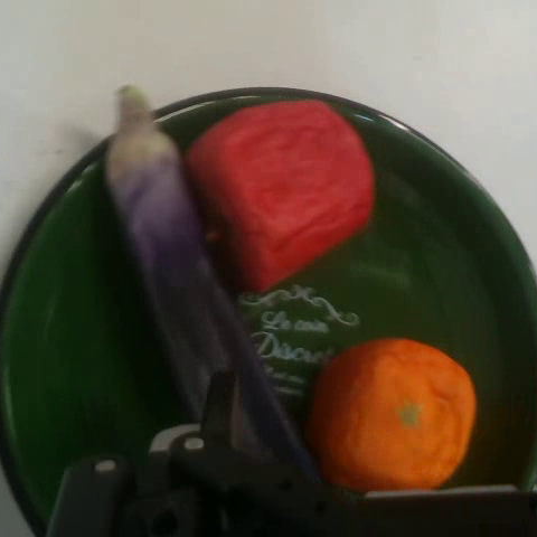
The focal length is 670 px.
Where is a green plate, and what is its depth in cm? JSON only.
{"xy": [484, 280], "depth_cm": 29.9}
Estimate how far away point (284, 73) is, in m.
0.326
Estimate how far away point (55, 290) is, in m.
0.262
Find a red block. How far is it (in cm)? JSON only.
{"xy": [284, 185], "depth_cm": 24.5}
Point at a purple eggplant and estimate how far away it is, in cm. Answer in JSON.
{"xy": [166, 239], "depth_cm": 25.2}
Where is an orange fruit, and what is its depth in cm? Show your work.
Pixel: (393, 415)
Endpoints: (310, 415), (476, 415)
Span in the image = 476 − 310 = 166 px
Physical span ≈ 6.2 cm
Distance = focal length × physical span / span in the image = 670 × 6.2 / 166 = 25.0 cm
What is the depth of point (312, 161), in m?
0.251
